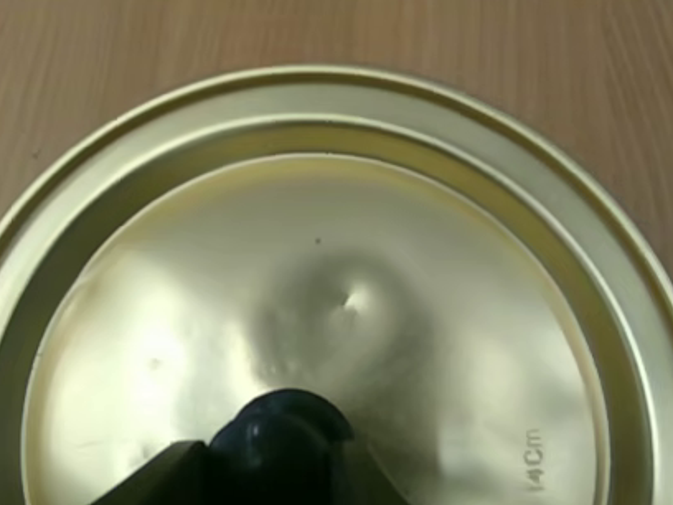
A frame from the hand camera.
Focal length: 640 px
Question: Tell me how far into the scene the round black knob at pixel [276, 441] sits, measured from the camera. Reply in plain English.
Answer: The camera's distance to the round black knob at pixel [276, 441] comes out to 11.9 cm.

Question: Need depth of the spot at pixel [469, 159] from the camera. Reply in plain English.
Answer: From the viewpoint of this photo, the spot at pixel [469, 159] is 14.7 cm away.

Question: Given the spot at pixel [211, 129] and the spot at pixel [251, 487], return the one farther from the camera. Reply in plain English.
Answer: Of the spot at pixel [211, 129] and the spot at pixel [251, 487], the more distant from the viewpoint is the spot at pixel [211, 129].

